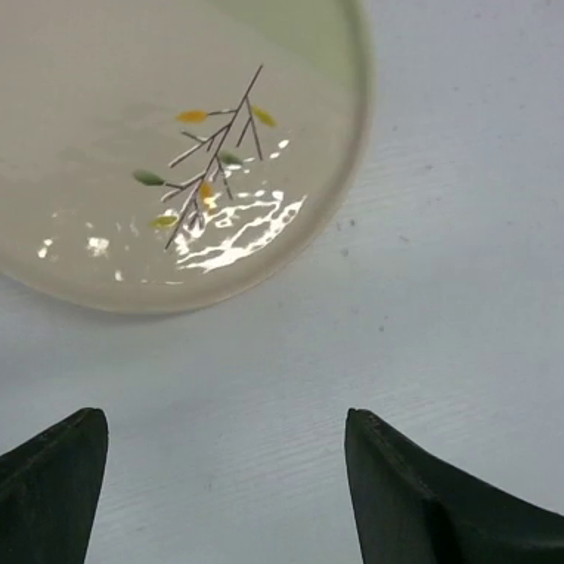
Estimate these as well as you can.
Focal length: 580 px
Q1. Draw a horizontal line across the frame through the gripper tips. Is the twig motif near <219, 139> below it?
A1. No

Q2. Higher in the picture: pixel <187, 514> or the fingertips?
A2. The fingertips

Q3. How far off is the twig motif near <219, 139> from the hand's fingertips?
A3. Approximately 0.167 m

